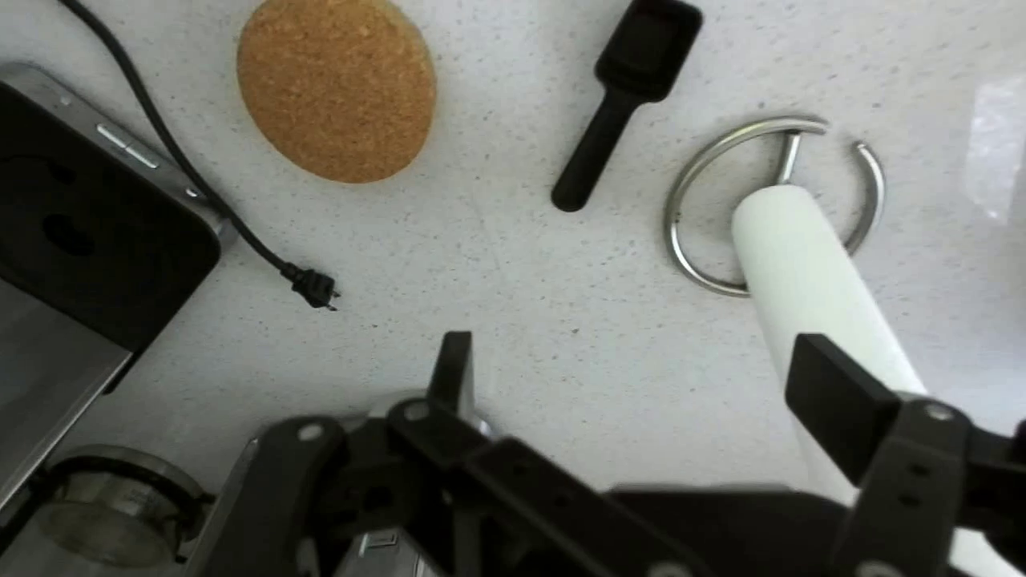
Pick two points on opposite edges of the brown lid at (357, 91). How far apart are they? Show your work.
Real size ~ 11.6 cm
Opposite edges: (241, 91), (434, 91)
Size in pixels = 434 - 241 = 193 px
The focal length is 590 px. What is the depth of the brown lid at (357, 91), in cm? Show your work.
Depth = focal length * real size / size in pixels = 590 * 11.6 / 193 = 35.5 cm
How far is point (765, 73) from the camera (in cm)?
34.2
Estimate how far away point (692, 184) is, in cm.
39.2
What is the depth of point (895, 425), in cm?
11.1
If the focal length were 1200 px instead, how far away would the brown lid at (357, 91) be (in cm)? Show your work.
Depth = focal length * real size / size in pixels = 1200 * 11.6 / 193 = 72.1 cm
